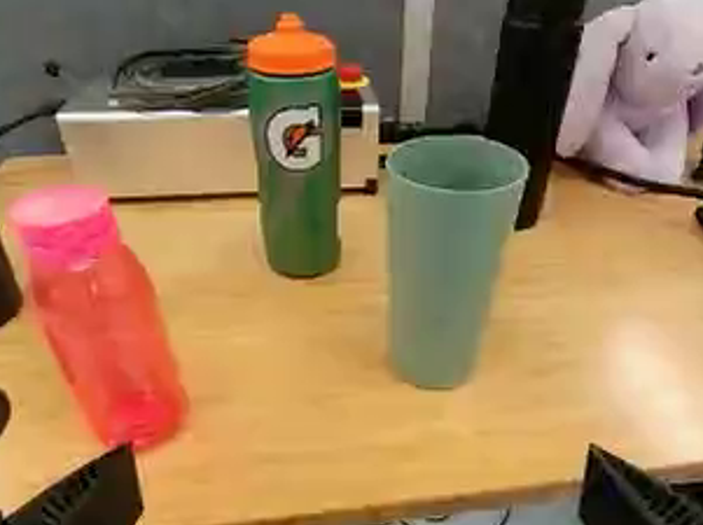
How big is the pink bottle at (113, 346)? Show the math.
Real size ≈ 16.9 cm
Endpoints: (52, 187), (151, 444)
Size in the image = √((151 − 52)² + (444 − 187)²) = 275 px
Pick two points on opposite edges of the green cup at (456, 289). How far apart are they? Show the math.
Real size ≈ 17.7 cm
Endpoints: (456, 136), (456, 386)
Size in the image = 386 − 136 = 250 px
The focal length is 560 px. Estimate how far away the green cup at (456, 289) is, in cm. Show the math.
Distance from the camera = focal length × real size ÷ size in the image = 560 × 17.7 ÷ 250 = 39.6 cm
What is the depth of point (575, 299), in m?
0.514
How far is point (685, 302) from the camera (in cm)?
51.2
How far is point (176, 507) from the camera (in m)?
0.342
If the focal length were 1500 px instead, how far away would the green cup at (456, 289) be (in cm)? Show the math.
Distance from the camera = focal length × real size ÷ size in the image = 1500 × 17.7 ÷ 250 = 106.2 cm
